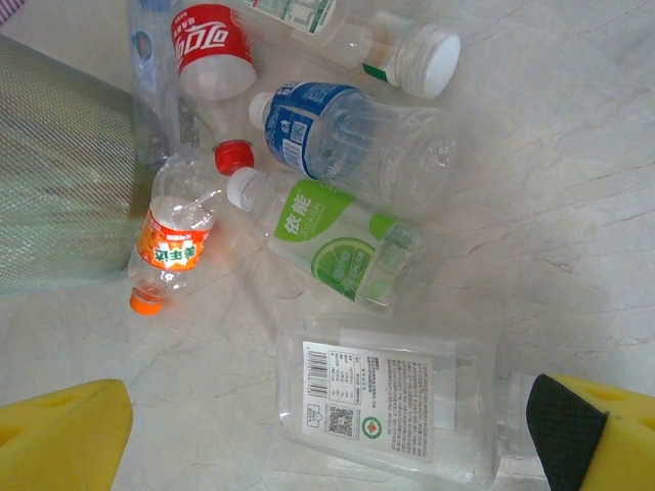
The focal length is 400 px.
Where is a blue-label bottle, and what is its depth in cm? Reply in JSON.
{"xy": [348, 134], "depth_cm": 23.4}
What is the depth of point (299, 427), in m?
0.26
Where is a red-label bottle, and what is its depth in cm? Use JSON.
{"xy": [209, 47], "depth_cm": 30.2}
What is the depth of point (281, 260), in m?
0.33
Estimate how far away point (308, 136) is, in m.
0.25
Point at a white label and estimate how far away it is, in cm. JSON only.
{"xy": [389, 404], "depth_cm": 23.4}
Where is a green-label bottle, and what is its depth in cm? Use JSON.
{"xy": [338, 240], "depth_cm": 24.5}
